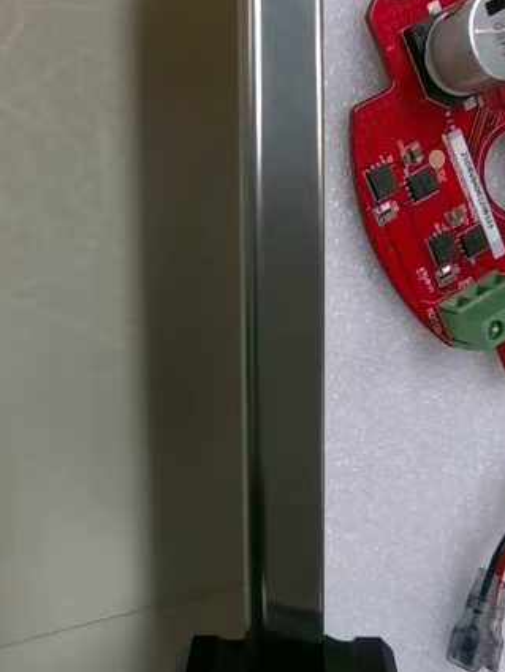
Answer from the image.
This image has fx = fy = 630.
### Where along the depth axis is the point at (456, 125), counting from the camera? Tell me briefly.
Estimated at 14 cm.

### Estimate, in the real 3D scene, the distance from the point at (163, 367) to the point at (456, 125). Tell me briefly.
Straight line: 9 cm.

### How far is the point at (360, 541) from me, looking through this camera? Tell me briefly.
It's about 15 cm away.

### please estimate depth for the point at (358, 356)
Tell me briefly.
Depth: 14 cm.

### Hey, which is nearer the camera, the point at (391, 506) or the point at (163, 367)? Tell me briefly.
The point at (163, 367) is closer.

### What's the z-distance of the point at (399, 174) from the camera? Tell me briefly.
Close to 14 cm.

### What depth does the camera see the point at (399, 321) at? Tell me briefly.
About 15 cm from the camera.

